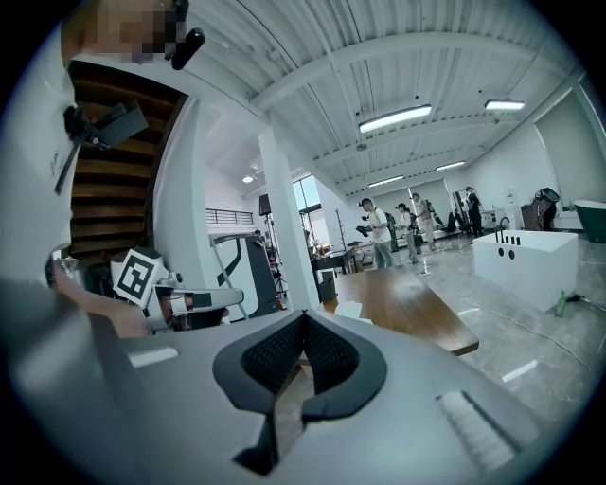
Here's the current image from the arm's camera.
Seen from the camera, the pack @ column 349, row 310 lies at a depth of 1.6ft.
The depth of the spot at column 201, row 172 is 2.8ft.
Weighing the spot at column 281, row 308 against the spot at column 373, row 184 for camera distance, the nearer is the spot at column 281, row 308.
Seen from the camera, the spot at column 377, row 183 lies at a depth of 13.2ft.
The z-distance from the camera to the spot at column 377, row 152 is 9.5ft.
